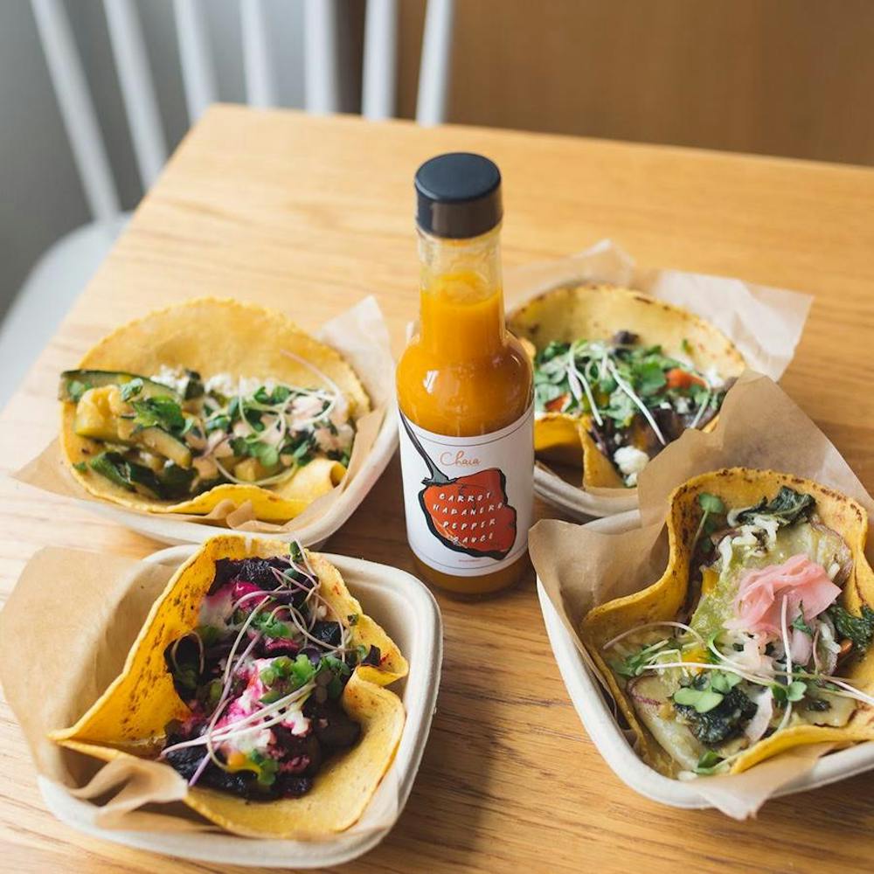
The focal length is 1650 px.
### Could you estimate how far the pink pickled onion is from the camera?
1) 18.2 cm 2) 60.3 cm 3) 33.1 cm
2) 60.3 cm

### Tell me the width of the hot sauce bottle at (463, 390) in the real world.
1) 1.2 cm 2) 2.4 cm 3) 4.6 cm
3) 4.6 cm

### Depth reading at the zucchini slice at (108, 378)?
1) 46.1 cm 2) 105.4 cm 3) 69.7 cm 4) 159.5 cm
3) 69.7 cm

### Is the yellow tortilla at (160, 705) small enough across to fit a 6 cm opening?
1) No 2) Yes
1) No

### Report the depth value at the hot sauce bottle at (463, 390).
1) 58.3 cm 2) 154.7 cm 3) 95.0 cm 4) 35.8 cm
1) 58.3 cm

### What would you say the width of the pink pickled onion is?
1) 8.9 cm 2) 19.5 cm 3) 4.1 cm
3) 4.1 cm

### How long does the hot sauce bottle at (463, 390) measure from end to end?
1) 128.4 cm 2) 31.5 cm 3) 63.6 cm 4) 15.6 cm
4) 15.6 cm

